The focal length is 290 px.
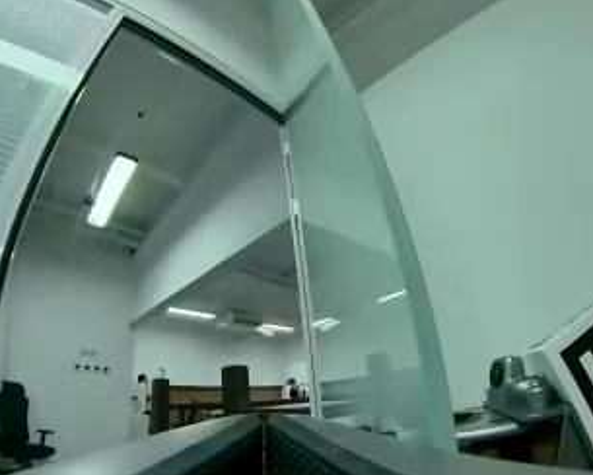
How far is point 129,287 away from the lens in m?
3.645

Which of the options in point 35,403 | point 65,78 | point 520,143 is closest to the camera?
point 65,78

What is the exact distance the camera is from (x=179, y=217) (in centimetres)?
305.2

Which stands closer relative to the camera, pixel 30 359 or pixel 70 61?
pixel 70 61

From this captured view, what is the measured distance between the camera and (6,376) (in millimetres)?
2055

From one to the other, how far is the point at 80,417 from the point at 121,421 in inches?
20.50

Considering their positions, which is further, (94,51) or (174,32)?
(174,32)

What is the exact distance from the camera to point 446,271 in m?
1.017

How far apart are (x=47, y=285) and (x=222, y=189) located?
101.28 inches

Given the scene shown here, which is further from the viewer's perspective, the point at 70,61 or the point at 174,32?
the point at 174,32

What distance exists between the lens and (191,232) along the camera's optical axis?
2.735 meters

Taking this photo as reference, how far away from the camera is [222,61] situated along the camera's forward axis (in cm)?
118.7

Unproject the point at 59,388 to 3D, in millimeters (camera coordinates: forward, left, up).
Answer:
(2447, 2707, -1690)

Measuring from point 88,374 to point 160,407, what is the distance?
1.341 metres

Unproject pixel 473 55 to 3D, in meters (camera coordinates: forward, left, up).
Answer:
(1.147, -0.798, 0.823)

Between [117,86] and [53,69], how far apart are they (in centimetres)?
214.4

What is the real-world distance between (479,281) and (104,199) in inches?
111.91

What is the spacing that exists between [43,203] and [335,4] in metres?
3.706

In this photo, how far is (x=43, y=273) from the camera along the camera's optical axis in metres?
2.823

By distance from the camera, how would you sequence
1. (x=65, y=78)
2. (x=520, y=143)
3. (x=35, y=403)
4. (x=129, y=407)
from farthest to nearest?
(x=129, y=407) → (x=35, y=403) → (x=520, y=143) → (x=65, y=78)

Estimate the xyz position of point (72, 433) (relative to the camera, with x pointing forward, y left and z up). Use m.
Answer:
(2.332, 2.536, -2.209)

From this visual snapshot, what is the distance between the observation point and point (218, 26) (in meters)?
1.327

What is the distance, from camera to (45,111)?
1.695 ft
